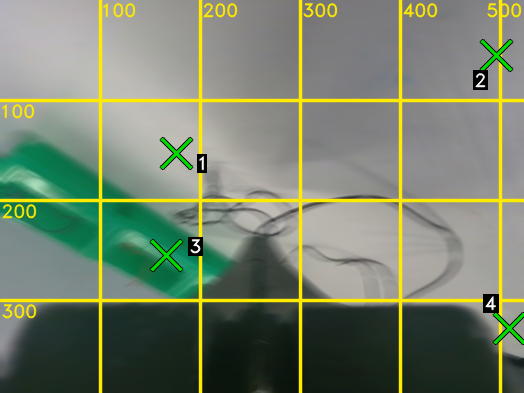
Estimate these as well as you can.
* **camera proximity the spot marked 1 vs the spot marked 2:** the spot marked 2
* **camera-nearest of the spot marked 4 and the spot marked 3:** the spot marked 4
